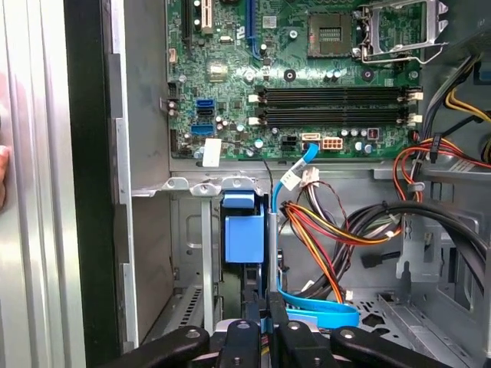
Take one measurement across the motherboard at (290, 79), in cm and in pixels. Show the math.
Actual size ≈ 24.3 cm
Edge pixels: (167, 79), (418, 79)
Size in the image = 418 − 167 = 251 px
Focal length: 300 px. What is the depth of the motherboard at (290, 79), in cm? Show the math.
Depth = focal length × actual size / size in the image = 300 × 24.3 / 251 = 29.0 cm
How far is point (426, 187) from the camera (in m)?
0.281
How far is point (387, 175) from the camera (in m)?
0.302
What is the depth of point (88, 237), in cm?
15.4
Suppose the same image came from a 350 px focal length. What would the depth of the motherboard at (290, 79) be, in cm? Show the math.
Depth = focal length × actual size / size in the image = 350 × 24.3 / 251 = 33.9 cm
